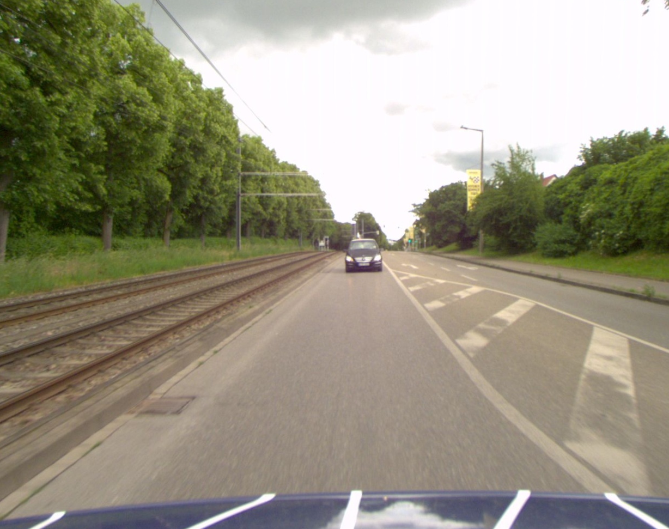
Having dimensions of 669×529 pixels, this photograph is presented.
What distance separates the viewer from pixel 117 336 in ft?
32.1

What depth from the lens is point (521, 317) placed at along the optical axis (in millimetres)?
10181

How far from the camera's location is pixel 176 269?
2583cm

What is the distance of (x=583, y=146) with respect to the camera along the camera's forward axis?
28623mm

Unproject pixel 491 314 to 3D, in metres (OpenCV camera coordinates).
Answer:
(3.42, 1.06, 10.64)

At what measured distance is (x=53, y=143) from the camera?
18718mm

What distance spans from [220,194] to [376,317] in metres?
33.1

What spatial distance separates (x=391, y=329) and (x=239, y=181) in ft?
116

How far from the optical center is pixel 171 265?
2547 cm

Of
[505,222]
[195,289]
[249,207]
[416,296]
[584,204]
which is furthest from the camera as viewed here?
[249,207]

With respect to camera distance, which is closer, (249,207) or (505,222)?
(505,222)

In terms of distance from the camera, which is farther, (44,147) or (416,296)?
(44,147)

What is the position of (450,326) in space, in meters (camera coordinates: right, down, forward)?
(2.22, 1.17, 9.37)

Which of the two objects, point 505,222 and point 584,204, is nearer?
point 584,204

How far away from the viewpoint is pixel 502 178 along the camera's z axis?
34485 millimetres

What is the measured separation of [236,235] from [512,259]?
32823mm

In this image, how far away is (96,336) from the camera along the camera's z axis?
31.1 ft

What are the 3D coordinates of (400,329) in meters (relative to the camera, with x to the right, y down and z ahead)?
(1.24, 1.19, 9.13)

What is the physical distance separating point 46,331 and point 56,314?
1.62 m

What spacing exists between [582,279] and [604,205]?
6.05 metres

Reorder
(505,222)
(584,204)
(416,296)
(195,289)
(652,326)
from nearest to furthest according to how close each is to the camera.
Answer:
(652,326)
(416,296)
(195,289)
(584,204)
(505,222)

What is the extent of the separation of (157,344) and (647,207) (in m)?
19.5

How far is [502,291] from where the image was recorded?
15593 millimetres
